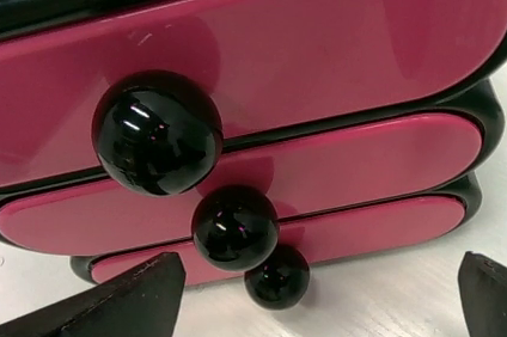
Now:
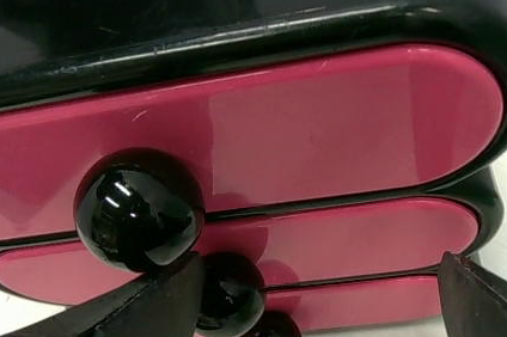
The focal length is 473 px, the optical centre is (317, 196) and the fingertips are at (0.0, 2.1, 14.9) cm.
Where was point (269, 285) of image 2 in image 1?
[281, 216]
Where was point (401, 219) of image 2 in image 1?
[407, 137]
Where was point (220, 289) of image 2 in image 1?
[234, 221]
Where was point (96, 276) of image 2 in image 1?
[102, 219]
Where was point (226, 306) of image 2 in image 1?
[238, 241]
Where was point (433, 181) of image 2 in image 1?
[440, 92]
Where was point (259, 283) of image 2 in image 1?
[271, 214]
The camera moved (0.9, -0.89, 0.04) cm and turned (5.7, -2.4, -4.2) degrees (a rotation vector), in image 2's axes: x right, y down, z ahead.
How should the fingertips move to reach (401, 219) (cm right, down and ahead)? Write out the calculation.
In image 1: (407, 137)
Lens distortion: small
Corrected for the turn = (407, 137) rotated by (-5.7, 2.4, 4.2) degrees = (429, 191)
Disparity in x = 429 - 401 = 28 px
Pixels from centre = 429 - 317 = 112 px
Depth = (focal length × move right - pixels from centre × move ahead) / disparity = (473 × 0.9 - 112 × 0.04) / 28 = (425.7 - 4.48) / 28 = 421.22 / 28 = 15.0 cm
Right of the camera = (x - centre x) × depth / focal length = (401 - 317) × 15.0 / 473 = 2.7 cm
Down from the camera = (y - centre y) × depth / focal length = (219 - 196) × 15.0 / 473 = 0.7 cm
Offset = (right, down, depth) - fingertips = (2.7, 0.7, 15.0) - (0.0, 2.1, 14.9) = (2.7, -1.4, 0.1) cm
Would the fingertips close on that exact spot? maybe
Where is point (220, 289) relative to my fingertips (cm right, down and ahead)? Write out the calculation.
In image 1: (234, 221)
Lens distortion: small
Corrected for the turn = (234, 221) rotated by (-5.7, 2.4, 4.2) degrees = (250, 263)
Disparity in x = 250 - 220 = 30 px
Pixels from centre = 250 - 317 = -67 px
Depth = (focal length × move right - pixels from centre × move ahead) / disparity = (473 × 0.9 - (-67) × 0.04) / 30 = (425.7 - (-2.68)) / 30 = 428.38 / 30 = 14.3 cm
Right of the camera = (x - centre x) × depth / focal length = (220 - 317) × 14.3 / 473 = -2.9 cm
Down from the camera = (y - centre y) × depth / focal length = (289 - 196) × 14.3 / 473 = 2.8 cm
Offset = (right, down, depth) - fingertips = (-2.9, 2.8, 14.3) - (0.0, 2.1, 14.9) = (-2.9, 0.7, -0.6) cm
Would the fingertips close on that exact spot? maybe
